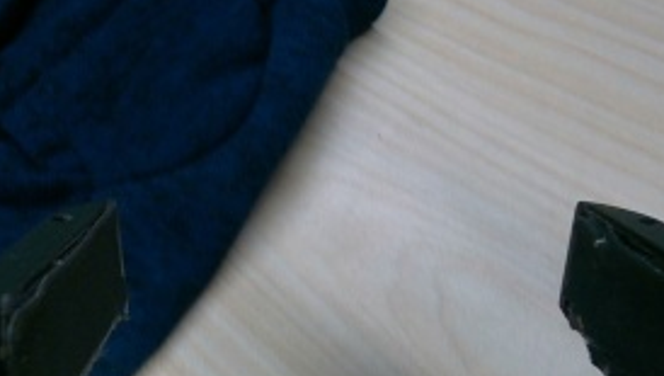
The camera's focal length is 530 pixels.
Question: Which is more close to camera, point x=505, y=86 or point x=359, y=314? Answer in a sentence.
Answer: Point x=359, y=314 is nearer the lens.

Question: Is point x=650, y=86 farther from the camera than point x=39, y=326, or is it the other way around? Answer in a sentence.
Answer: Point x=650, y=86 is deeper.

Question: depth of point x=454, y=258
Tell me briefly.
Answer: Approximately 16.3 cm.

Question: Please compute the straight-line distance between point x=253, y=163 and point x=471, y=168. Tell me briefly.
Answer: 7.2 cm or so.

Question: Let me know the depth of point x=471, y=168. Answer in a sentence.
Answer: I'd say 17.7 cm.

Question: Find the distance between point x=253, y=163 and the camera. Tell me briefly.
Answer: Depth: 16.8 cm.

